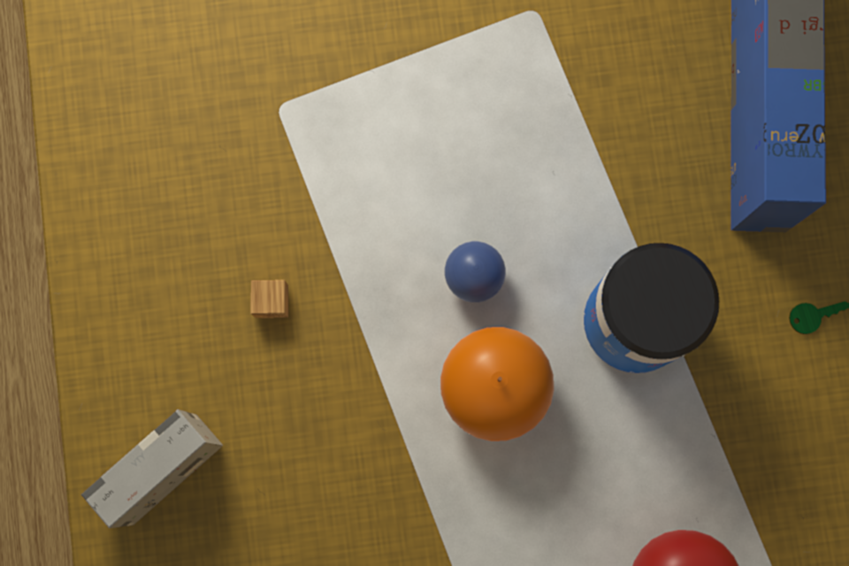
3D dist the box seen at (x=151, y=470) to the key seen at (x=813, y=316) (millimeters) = 467
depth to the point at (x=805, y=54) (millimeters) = 848
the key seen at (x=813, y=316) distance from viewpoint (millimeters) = 918
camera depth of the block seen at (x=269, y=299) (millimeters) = 903
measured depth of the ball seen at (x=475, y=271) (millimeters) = 885
